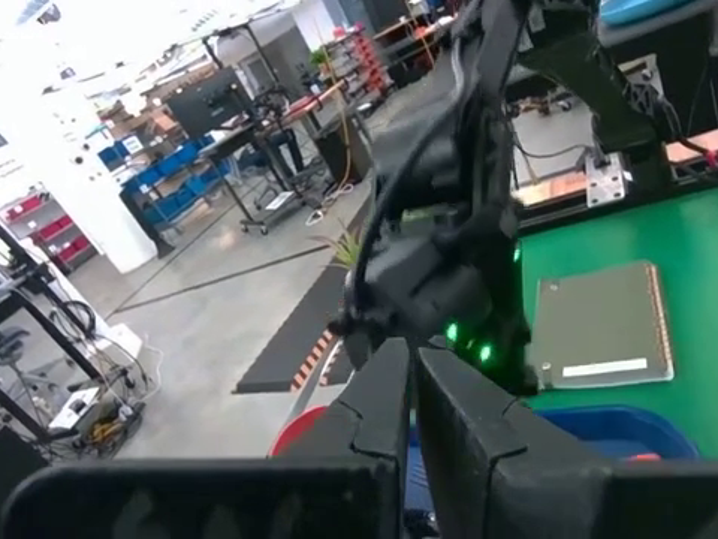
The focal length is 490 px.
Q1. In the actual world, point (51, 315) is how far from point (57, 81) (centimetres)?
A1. roughly 286.0 cm

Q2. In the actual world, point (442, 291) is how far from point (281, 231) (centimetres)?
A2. roughly 458.3 cm

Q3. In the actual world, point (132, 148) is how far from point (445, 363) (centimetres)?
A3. roughly 589.5 cm

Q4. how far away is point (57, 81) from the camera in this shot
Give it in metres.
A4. roughly 4.921 m

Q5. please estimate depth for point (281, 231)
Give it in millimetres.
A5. roughly 4761 mm

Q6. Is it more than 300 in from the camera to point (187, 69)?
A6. nope

